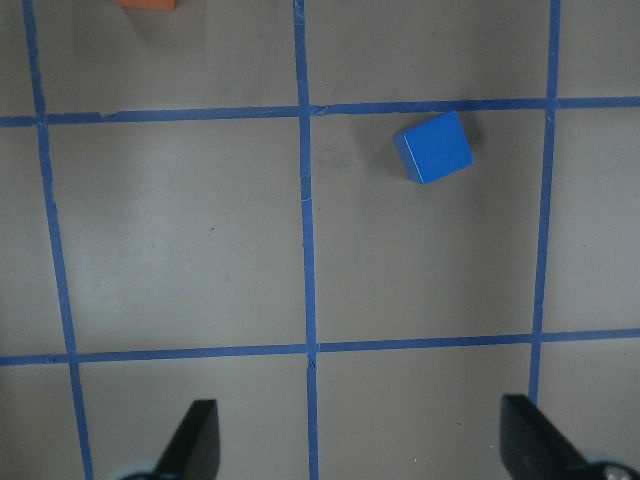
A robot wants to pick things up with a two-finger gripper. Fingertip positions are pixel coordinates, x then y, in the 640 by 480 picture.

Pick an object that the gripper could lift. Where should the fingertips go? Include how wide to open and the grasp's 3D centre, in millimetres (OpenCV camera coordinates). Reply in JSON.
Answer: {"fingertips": [[393, 164], [465, 131]], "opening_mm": 72, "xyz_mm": [99, -85, 429]}

